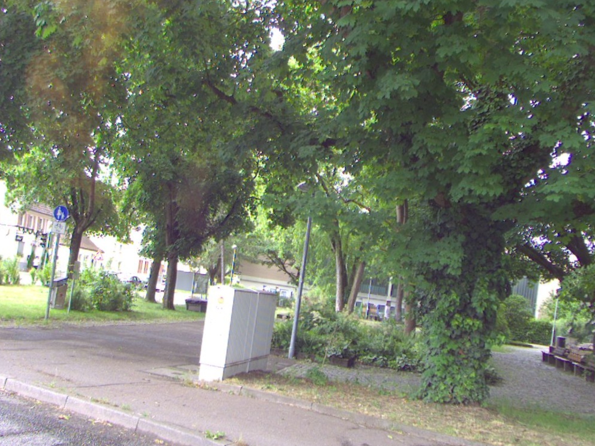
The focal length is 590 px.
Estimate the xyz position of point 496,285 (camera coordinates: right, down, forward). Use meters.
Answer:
(2.77, 0.85, 8.45)

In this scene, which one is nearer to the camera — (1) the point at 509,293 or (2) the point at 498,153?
(2) the point at 498,153

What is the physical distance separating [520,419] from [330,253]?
34.7 metres

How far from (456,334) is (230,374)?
3.30m

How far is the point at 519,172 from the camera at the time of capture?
8483 mm

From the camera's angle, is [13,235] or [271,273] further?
[271,273]

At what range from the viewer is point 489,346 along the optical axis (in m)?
8.38

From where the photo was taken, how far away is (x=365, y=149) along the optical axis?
7.97 m

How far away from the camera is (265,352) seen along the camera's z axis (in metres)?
10.0

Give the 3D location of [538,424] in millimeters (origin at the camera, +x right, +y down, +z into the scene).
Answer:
(3406, 2750, 8422)

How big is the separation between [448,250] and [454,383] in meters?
1.92

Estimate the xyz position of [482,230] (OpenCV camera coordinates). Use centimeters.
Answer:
(261, 12, 862)

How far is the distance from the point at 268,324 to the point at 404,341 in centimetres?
967

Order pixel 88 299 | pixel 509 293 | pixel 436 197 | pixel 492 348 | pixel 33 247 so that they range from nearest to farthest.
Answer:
pixel 436 197, pixel 492 348, pixel 509 293, pixel 88 299, pixel 33 247

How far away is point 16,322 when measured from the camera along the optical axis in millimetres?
13578

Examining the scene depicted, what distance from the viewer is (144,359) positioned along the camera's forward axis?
1016cm

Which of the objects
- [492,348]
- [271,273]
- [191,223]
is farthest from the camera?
[271,273]

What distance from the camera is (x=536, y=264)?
3244cm

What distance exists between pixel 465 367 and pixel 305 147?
422cm

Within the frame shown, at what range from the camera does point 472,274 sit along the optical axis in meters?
8.62

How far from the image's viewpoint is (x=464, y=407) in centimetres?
836

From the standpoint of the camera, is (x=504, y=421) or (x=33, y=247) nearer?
(x=504, y=421)

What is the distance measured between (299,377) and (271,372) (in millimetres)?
684
